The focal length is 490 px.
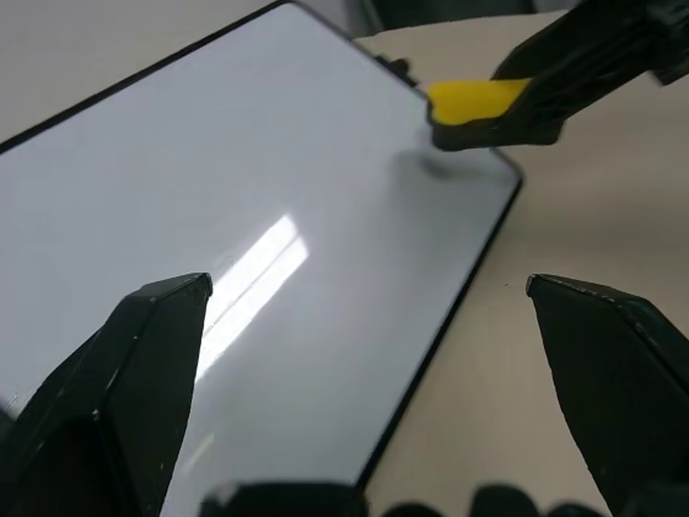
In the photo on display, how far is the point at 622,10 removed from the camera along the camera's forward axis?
18.9cm

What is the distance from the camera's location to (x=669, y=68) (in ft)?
0.625

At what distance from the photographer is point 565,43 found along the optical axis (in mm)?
205

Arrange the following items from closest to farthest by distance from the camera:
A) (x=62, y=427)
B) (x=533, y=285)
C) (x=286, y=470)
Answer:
1. (x=62, y=427)
2. (x=533, y=285)
3. (x=286, y=470)

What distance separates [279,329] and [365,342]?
1.67 inches

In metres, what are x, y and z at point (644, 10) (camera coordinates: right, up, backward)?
(0.118, 0.098, -0.186)

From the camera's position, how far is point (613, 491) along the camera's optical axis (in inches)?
2.96

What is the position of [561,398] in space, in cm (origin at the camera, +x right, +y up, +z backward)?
(4.2, -2.7, -9.2)

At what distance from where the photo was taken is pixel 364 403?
0.213 meters

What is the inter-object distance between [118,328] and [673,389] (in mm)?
79

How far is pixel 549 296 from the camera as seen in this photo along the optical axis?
3.94 inches

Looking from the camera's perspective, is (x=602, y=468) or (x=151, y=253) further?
(x=151, y=253)

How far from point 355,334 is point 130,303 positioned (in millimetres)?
158

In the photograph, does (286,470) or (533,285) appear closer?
(533,285)

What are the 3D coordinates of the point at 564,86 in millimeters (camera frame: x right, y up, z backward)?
(90, 70, -194)

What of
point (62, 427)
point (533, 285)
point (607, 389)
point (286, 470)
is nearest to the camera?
point (62, 427)

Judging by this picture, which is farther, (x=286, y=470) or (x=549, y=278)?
(x=286, y=470)

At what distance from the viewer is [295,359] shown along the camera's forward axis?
20.7cm

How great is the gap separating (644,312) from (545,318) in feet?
0.085

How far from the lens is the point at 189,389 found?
90 mm

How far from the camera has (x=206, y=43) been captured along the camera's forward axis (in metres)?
0.269

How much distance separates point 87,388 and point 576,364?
0.261 ft

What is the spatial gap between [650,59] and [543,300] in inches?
5.80
